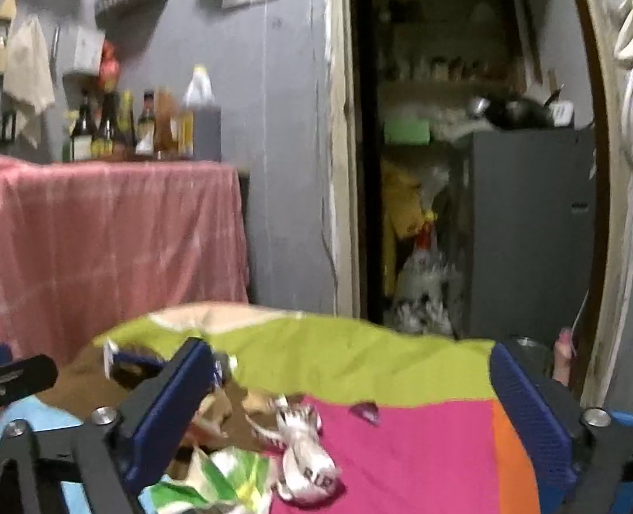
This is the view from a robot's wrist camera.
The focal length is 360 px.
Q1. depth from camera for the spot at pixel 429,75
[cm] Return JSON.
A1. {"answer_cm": 181}

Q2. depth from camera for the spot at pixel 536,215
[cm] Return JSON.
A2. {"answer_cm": 101}

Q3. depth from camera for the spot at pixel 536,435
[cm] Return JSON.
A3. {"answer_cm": 7}

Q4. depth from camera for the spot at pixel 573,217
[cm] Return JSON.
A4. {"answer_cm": 98}

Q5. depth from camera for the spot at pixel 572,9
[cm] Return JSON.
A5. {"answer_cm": 89}

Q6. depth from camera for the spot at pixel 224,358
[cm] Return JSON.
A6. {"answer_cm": 35}

